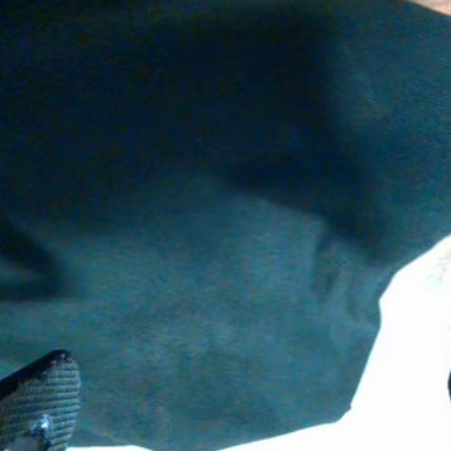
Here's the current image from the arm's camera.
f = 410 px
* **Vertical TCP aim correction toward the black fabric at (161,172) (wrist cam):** up
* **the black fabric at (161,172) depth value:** 16.2cm
